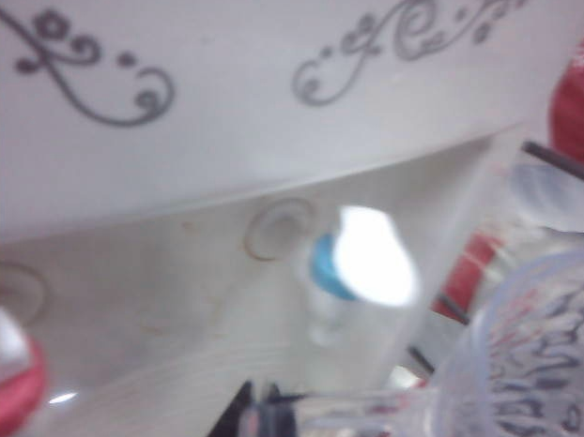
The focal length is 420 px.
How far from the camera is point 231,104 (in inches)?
3.27

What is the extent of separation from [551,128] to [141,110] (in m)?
0.38

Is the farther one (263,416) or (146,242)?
(146,242)

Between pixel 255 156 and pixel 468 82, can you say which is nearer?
pixel 255 156

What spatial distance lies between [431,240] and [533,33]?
0.09 meters

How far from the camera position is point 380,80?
101 mm

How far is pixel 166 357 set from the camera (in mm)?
197

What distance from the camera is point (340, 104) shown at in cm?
9.8

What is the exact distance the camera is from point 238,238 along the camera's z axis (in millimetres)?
172

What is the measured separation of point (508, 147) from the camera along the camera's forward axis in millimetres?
163

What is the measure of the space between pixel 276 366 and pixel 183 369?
0.228 feet

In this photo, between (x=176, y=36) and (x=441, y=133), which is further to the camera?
(x=441, y=133)

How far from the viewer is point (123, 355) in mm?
181

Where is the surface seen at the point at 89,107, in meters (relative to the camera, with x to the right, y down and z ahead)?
(-0.033, -0.018, 0.070)

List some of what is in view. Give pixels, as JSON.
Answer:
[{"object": "blue tap", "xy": [330, 268]}]

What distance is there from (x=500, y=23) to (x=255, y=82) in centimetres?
7.4

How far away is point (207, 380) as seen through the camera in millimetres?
229

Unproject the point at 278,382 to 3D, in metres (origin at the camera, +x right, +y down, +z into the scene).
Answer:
(-0.009, 0.107, 0.279)
